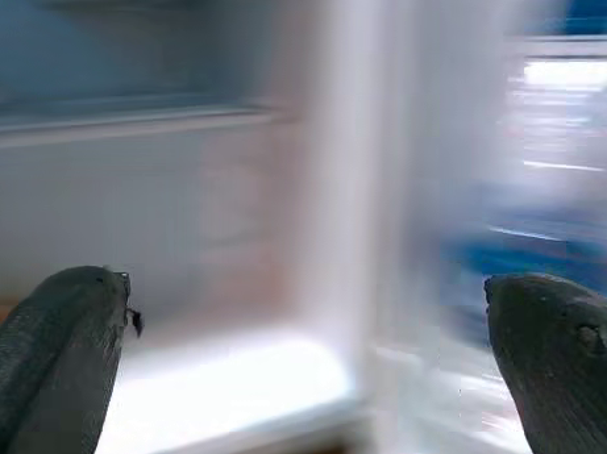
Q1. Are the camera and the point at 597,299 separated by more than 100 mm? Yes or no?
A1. no

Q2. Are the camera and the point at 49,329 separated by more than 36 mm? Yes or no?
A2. yes

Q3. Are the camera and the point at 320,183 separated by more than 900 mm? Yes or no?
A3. no

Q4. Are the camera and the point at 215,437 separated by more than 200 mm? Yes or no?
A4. yes

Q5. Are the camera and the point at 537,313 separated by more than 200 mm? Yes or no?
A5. no

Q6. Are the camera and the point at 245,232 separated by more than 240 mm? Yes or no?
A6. yes

